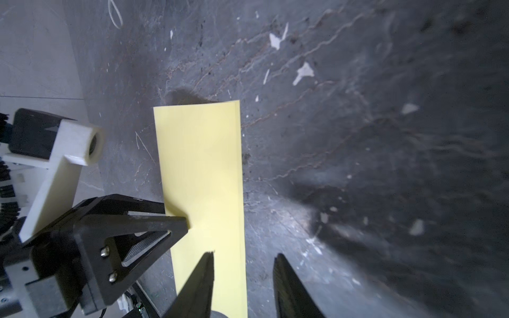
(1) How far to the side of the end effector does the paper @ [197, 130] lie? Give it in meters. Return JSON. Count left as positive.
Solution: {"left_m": 0.04}
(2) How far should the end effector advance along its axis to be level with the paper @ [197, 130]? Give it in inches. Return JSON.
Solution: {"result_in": 3}
